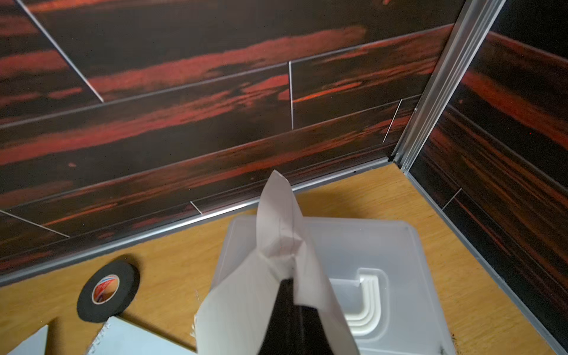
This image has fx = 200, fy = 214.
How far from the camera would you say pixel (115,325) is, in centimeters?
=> 31.7 centimeters
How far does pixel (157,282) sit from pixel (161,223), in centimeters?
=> 12.1 centimeters
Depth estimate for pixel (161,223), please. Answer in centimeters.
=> 43.6 centimeters
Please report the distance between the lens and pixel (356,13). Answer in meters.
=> 0.252 meters
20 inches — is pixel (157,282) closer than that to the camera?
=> yes
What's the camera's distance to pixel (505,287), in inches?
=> 14.0 inches
